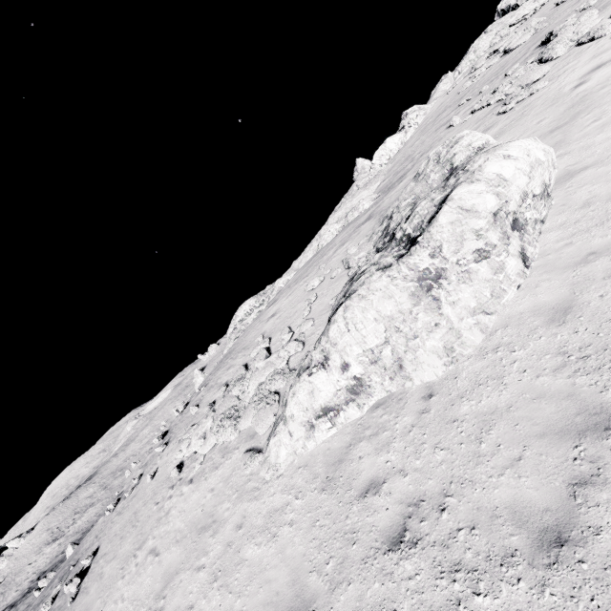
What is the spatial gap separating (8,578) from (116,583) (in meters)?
77.7

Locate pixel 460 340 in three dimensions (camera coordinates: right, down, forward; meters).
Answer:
(3.59, 0.81, 7.07)

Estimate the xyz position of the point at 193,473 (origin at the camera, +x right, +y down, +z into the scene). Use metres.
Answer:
(-4.15, 6.20, 11.31)

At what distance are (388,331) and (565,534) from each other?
4.64 m

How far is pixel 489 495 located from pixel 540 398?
6.18ft

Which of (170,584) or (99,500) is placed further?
(99,500)

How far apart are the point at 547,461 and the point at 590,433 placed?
710mm

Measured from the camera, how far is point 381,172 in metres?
26.9

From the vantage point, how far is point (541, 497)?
421 centimetres

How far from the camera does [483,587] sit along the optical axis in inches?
154

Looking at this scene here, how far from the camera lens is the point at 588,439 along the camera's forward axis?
4.36 meters

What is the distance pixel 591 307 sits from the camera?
231 inches

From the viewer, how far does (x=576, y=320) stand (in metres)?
5.88

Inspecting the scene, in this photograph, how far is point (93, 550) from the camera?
13531mm

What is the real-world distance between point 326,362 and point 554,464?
17.1 feet

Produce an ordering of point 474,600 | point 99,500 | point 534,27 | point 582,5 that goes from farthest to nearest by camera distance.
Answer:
1. point 99,500
2. point 534,27
3. point 582,5
4. point 474,600

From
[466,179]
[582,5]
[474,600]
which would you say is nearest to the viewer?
[474,600]

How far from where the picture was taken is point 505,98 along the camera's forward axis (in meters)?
16.7

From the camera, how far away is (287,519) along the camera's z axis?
275 inches

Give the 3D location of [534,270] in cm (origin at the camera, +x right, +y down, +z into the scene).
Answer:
(561, -85, 749)

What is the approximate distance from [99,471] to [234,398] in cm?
8673

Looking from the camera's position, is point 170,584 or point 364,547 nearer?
point 364,547

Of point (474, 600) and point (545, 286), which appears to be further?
point (545, 286)
